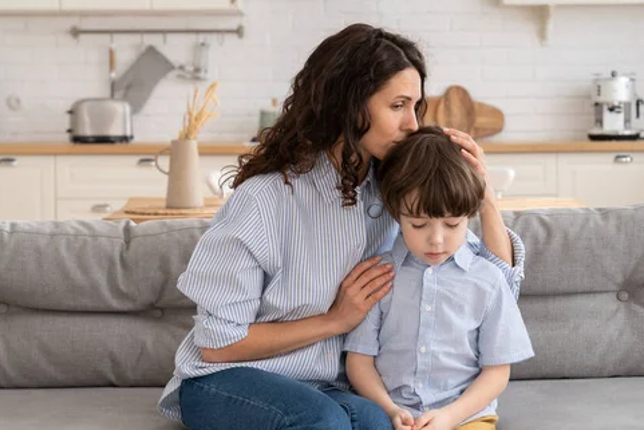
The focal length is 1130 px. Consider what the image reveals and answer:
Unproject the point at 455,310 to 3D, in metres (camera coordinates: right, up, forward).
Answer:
(0.25, -0.18, 2.08)

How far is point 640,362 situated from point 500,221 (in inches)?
21.1

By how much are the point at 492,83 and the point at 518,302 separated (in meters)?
3.74

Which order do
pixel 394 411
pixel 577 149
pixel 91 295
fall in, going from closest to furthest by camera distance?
pixel 394 411, pixel 91 295, pixel 577 149

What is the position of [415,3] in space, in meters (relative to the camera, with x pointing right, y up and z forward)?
(0.50, 1.13, 6.03)

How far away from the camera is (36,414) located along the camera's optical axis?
2.16m

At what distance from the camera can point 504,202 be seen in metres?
3.55

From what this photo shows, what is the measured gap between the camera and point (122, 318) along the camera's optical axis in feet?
8.03

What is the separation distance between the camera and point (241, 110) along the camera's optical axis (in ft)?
20.0

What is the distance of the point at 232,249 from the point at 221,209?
0.35 feet

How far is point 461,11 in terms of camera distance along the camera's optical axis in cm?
604

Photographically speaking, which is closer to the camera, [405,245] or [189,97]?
[405,245]

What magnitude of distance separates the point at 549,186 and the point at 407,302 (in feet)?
11.8

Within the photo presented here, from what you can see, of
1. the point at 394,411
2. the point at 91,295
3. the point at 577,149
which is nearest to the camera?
the point at 394,411

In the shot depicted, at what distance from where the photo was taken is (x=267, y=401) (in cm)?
194

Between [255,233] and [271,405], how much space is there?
1.02ft

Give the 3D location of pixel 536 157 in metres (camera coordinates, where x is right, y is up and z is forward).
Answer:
(1.05, 0.28, 5.53)

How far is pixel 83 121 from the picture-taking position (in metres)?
5.70

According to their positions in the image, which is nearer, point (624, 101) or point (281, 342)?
point (281, 342)

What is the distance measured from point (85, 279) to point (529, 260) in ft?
3.15

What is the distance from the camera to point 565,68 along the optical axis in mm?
6067

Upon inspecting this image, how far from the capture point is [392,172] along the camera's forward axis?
2.02 metres

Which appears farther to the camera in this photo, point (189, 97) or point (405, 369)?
point (189, 97)
